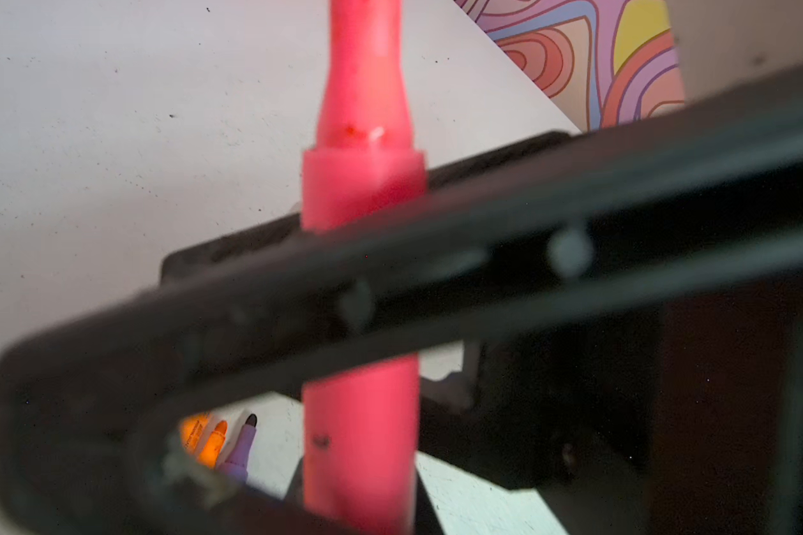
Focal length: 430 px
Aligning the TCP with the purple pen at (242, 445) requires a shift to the left.
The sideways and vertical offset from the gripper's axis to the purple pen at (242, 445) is 2.1 inches to the left and 3.9 inches down.
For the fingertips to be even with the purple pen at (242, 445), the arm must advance 3.6 inches.
